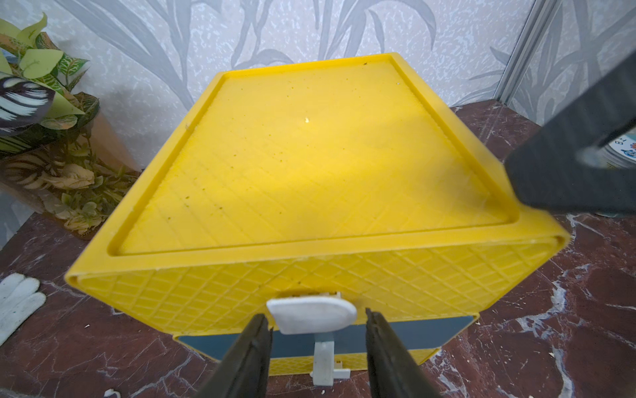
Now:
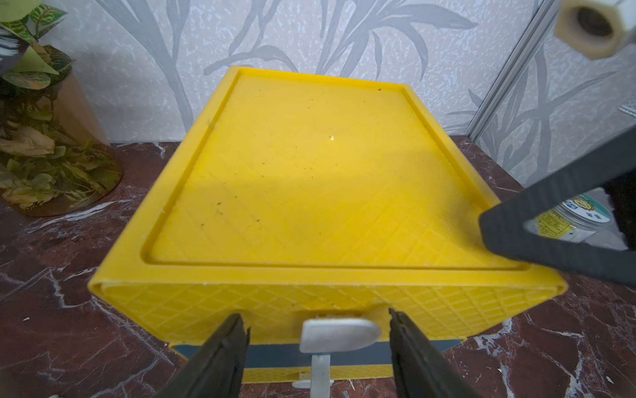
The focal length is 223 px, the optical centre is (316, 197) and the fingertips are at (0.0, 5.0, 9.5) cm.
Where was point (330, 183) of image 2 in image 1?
[299, 162]
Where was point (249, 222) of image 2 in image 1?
[212, 210]
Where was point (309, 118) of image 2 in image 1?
[287, 105]
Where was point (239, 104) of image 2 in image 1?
[220, 105]
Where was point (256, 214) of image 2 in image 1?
[220, 203]
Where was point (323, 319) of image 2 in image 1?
[286, 298]
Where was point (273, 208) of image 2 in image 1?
[238, 194]
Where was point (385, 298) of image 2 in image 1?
[351, 271]
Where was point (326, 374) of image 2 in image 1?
[326, 359]
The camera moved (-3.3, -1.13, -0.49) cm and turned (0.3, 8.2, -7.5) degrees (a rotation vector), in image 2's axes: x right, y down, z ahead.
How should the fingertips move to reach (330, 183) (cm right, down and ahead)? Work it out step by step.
Match in image 1: (299, 162)
Lens distortion: small
With the camera's turn undone = (299, 162) rotated by (-0.3, -8.2, 7.5) degrees = (271, 158)
Shift in x = 271 - 330 = -59 px
Pixels from centre = 271 - 316 = -45 px
Depth = (focal length * move right - pixels from centre * move ahead) / shift = (223 * (-3.3) - (-45) * (-0.49)) / (-59) = (-735.9 - 22.05) / (-59) = -757.95 / (-59) = 12.8 cm
Right of the camera = (x - centre x) * depth / focal length = (330 - 316) * 12.8 / 223 = 0.8 cm
Down from the camera = (y - centre y) * depth / focal length = (183 - 197) * 12.8 / 223 = -0.8 cm
Offset = (right, down, depth) - fingertips = (0.8, -0.8, 12.8) - (0.0, 5.0, 9.5) = (0.8, -5.8, 3.3) cm
Between the fingers? no
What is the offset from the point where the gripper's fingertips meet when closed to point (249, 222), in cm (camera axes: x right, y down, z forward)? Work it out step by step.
Match in image 1: (212, 210)
Lens distortion: small
With the camera's turn undone = (212, 210) rotated by (-0.3, -8.2, 7.5) degrees = (169, 195)
Shift in x = 169 - 249 = -80 px
Pixels from centre = 169 - 316 = -147 px
Depth = (focal length * move right - pixels from centre * move ahead) / shift = (223 * (-3.3) - (-147) * (-0.49)) / (-80) = (-735.9 - 72.03) / (-80) = -807.93 / (-80) = 10.1 cm
Right of the camera = (x - centre x) * depth / focal length = (249 - 316) * 10.1 / 223 = -3.0 cm
Down from the camera = (y - centre y) * depth / focal length = (222 - 197) * 10.1 / 223 = 1.1 cm
Offset = (right, down, depth) - fingertips = (-3.0, 1.1, 10.1) - (0.0, 5.0, 9.5) = (-3.0, -3.9, 0.6) cm
Between the fingers? no
